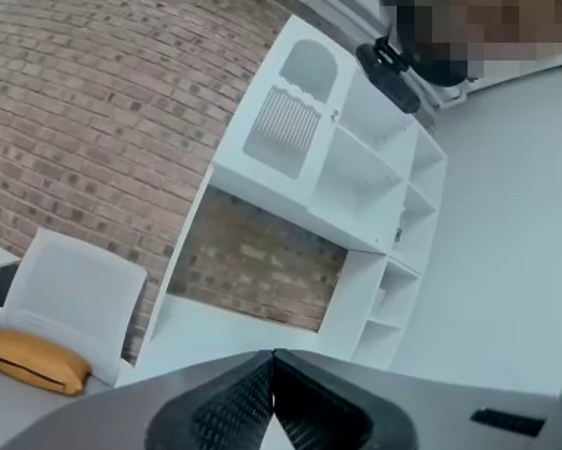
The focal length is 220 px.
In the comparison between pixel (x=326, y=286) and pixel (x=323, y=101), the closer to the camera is pixel (x=323, y=101).
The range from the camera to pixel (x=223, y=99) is 856 millimeters.
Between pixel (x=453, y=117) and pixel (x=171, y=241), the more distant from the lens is pixel (x=453, y=117).
